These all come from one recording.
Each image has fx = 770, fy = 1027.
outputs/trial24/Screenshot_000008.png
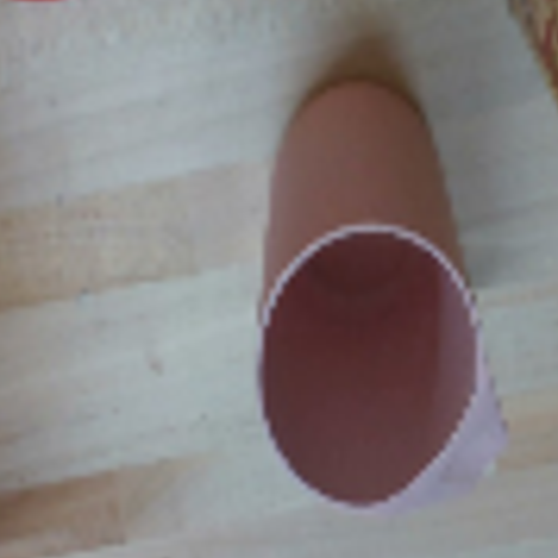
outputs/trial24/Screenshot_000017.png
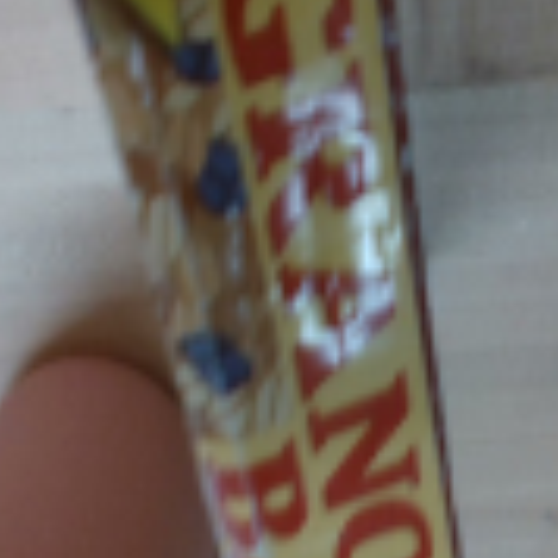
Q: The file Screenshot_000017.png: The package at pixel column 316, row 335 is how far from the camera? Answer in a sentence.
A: Along the camera's viewing axis, the package at pixel column 316, row 335 is 96 mm out.
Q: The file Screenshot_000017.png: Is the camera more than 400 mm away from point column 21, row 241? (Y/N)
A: N.
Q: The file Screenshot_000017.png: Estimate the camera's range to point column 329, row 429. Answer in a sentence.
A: The distance from the camera to point column 329, row 429 is 99 mm.
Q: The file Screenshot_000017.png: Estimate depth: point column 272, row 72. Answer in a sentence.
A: The camera is separated from point column 272, row 72 by 87 mm.
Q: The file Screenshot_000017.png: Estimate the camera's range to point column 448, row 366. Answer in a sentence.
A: Seen from the camera, point column 448, row 366 lies at a depth of 224 mm.
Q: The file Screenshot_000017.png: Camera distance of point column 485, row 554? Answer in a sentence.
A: By my estimate, point column 485, row 554 is 249 mm from the camera.
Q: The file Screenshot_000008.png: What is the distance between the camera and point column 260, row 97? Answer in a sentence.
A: The camera's distance to point column 260, row 97 comes out to 310 mm.
